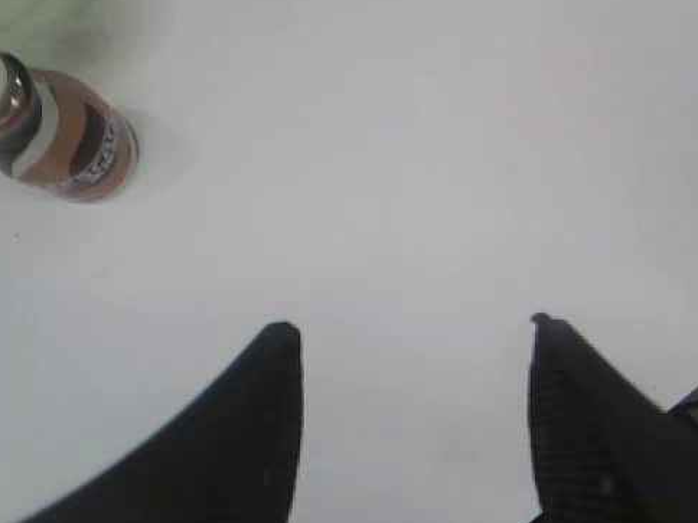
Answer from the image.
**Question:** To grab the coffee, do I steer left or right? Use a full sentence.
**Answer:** With the gripper as reference, the coffee sits to the left.

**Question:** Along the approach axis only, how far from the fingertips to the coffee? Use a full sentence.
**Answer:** The remaining forward travel before the fingers are even with the coffee is 203 millimetres.

